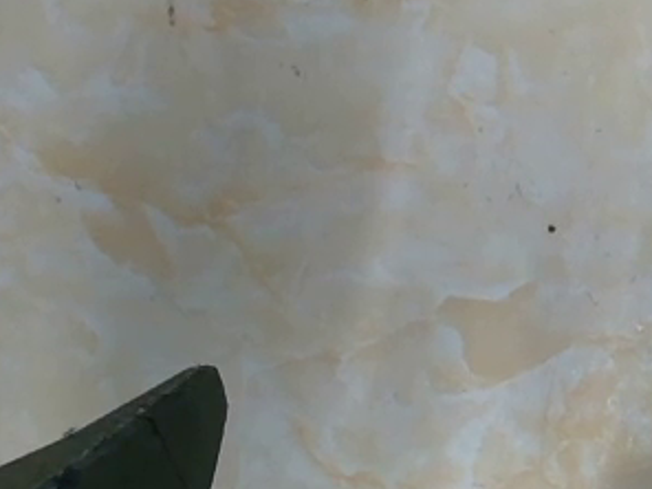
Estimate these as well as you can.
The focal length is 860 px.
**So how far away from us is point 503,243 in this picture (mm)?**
Point 503,243 sits about 261 mm away.

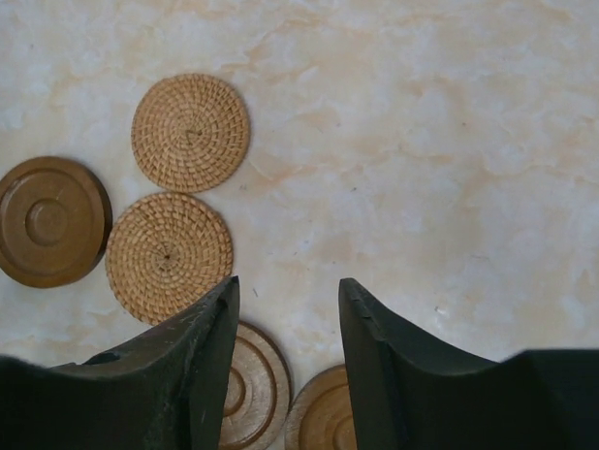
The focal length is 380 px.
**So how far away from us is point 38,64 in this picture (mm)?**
Point 38,64 sits about 329 mm away.

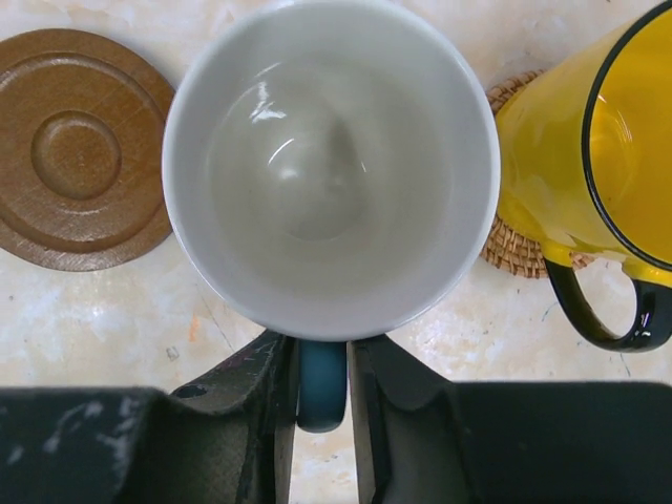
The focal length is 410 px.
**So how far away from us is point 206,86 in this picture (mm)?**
Point 206,86 sits about 99 mm away.

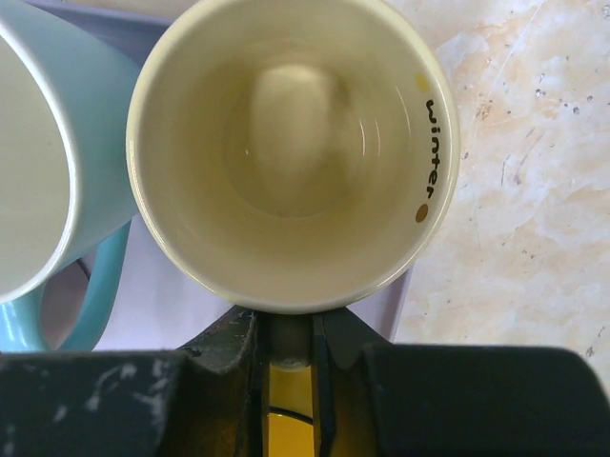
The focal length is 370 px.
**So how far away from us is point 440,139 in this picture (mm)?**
Point 440,139 sits about 92 mm away.

